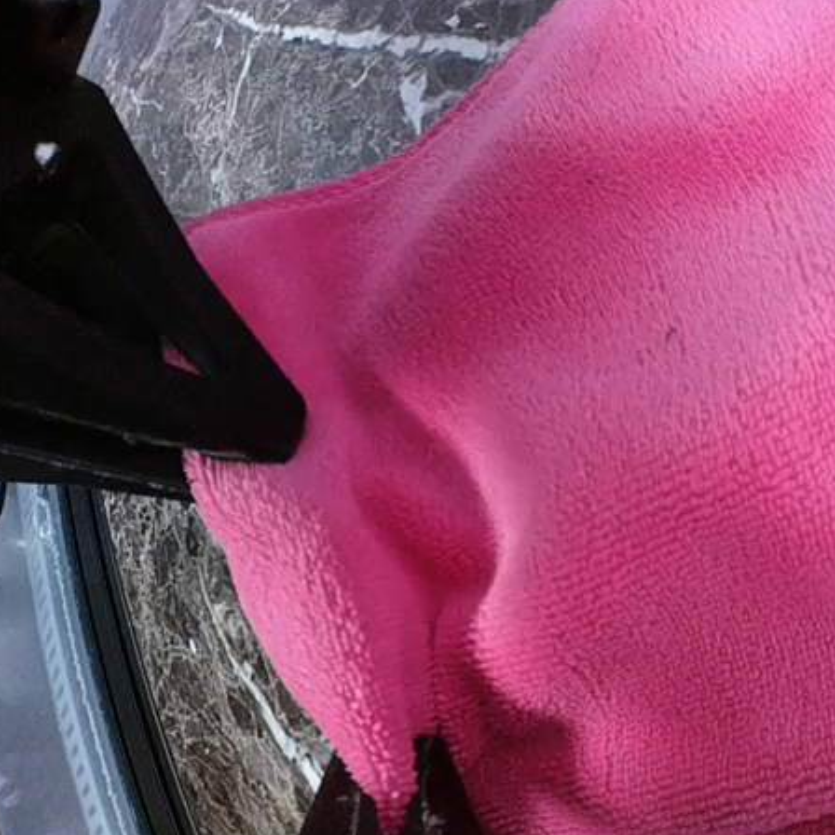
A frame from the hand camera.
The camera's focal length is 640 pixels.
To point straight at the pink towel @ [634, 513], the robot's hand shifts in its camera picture up.
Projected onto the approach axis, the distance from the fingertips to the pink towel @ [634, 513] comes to 0.5 centimeters.
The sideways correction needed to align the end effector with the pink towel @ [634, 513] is 3.2 centimeters to the right.
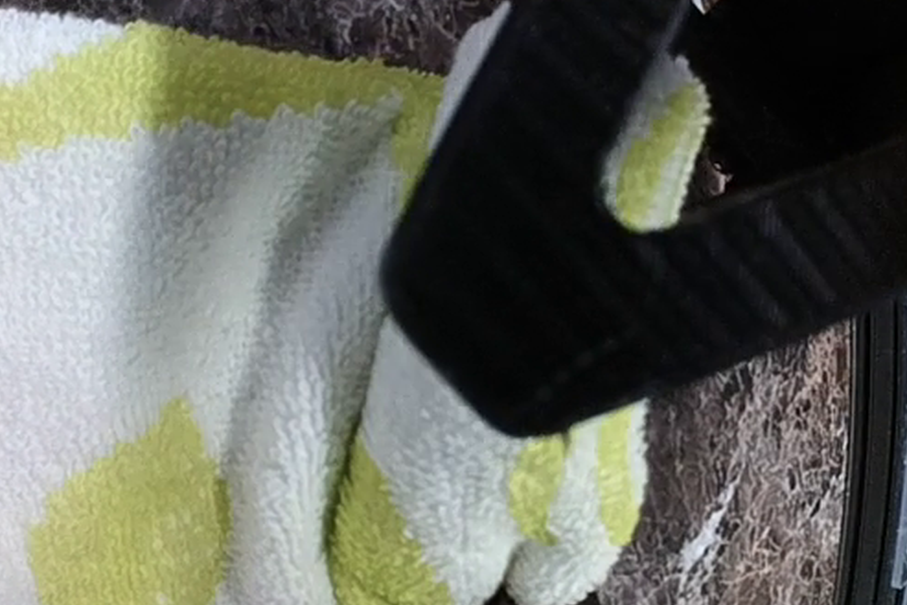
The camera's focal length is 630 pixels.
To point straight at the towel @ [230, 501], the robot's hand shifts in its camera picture up.
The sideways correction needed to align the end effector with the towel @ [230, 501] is 4.5 centimeters to the left.
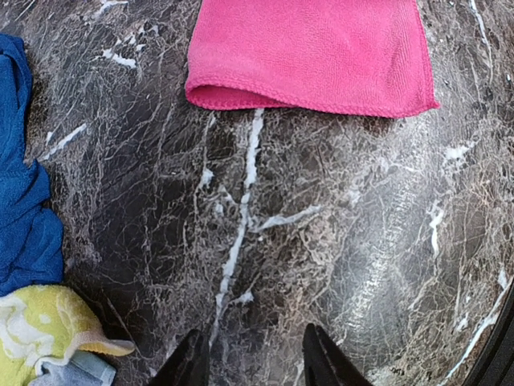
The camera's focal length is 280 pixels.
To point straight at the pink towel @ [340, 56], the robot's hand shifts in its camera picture up.
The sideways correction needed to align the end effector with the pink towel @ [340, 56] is 4.9 centimeters to the right.
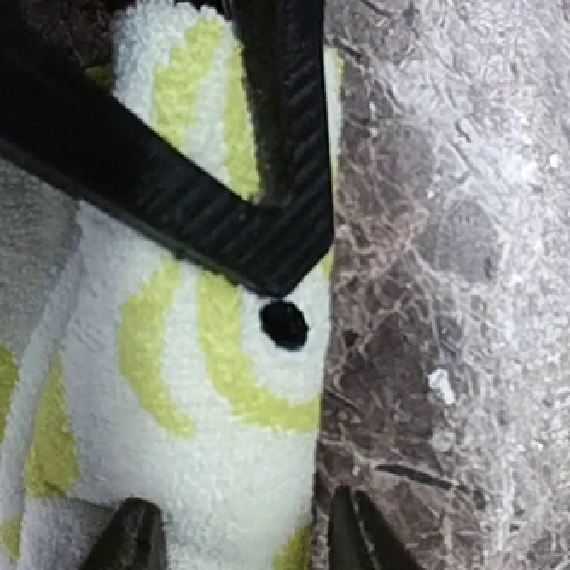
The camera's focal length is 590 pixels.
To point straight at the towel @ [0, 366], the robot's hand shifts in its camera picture up.
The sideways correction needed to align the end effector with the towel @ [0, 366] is 5.1 centimeters to the left.
